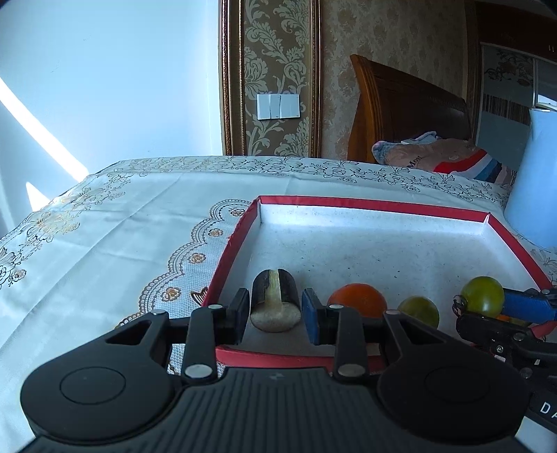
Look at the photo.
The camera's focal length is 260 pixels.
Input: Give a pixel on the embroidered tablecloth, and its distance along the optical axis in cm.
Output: (122, 237), 28.5 cm
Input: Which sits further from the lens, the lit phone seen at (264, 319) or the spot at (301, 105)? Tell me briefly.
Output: I can't find the lit phone in this picture.
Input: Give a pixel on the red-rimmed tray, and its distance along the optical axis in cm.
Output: (369, 206), 28.6 cm
